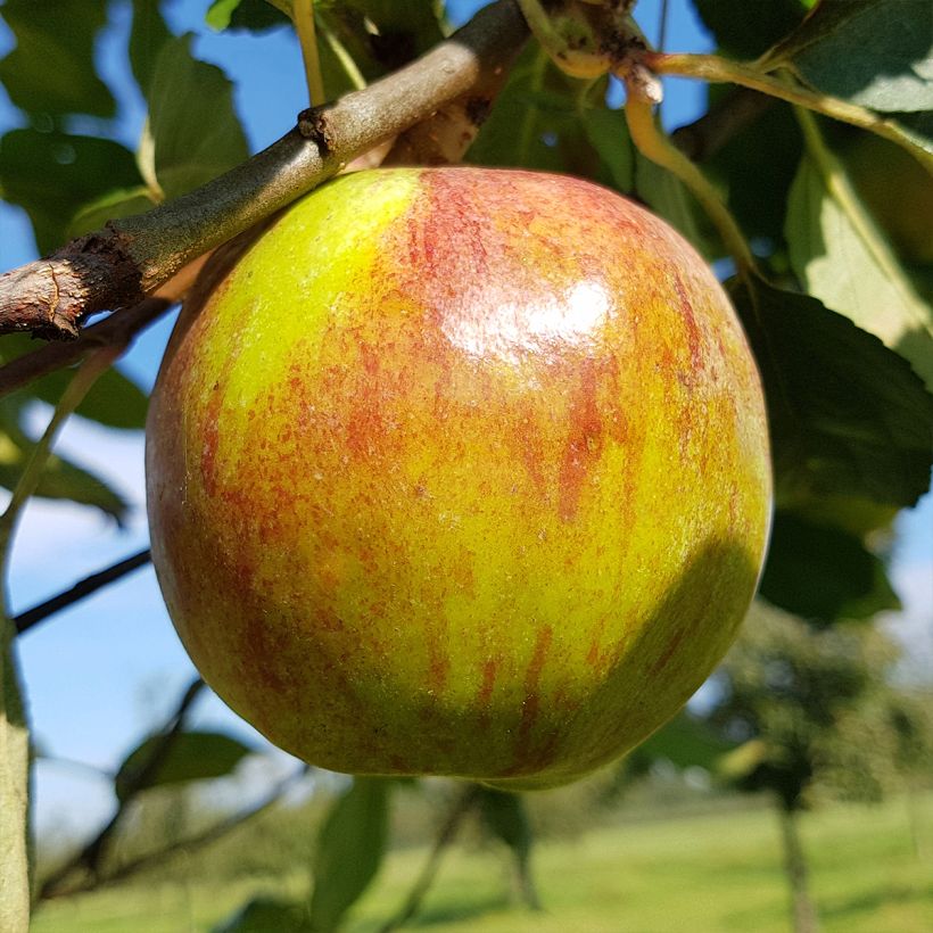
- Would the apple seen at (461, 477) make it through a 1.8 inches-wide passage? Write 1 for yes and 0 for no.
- 0
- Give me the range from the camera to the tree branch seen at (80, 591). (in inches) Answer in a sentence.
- In camera coordinates, the tree branch seen at (80, 591) has a depth of 11.1 inches.
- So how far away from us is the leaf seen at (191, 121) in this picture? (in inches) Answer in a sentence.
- The depth of the leaf seen at (191, 121) is 10.8 inches.
